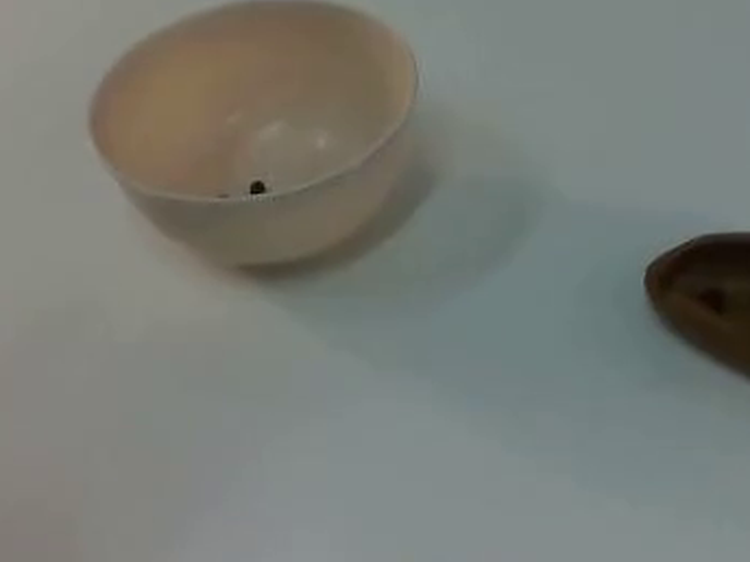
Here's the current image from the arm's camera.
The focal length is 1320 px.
The width of the bowl at (251,125) is 13.8 cm.
The photo places the bowl at (251,125) at a depth of 65.5 cm.
